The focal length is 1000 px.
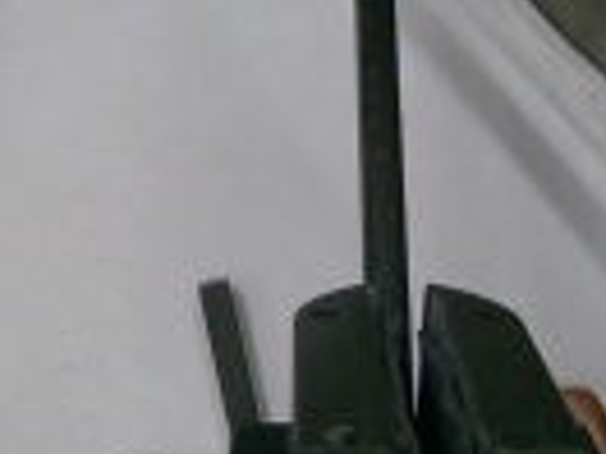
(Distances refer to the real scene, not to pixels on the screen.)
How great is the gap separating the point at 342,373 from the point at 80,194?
0.140 metres

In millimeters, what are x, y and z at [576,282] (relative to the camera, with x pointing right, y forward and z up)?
(53, 194, -11)

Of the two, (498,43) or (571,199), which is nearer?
(571,199)

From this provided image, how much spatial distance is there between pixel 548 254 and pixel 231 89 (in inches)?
3.17

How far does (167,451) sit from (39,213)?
6.4 cm

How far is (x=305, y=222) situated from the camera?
207 millimetres

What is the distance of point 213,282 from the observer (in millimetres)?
198

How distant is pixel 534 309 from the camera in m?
0.191

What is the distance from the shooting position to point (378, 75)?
0.441ft

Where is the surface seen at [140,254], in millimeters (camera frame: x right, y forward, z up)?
(-33, 205, -6)

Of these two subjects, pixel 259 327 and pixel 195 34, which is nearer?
pixel 259 327

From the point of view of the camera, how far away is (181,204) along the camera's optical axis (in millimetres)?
212

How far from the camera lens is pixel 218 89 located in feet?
0.753

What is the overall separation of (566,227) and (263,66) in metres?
0.079

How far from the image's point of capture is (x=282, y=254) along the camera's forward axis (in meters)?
0.203

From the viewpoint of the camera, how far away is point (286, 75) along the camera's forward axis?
231mm

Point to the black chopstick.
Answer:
[374,38]
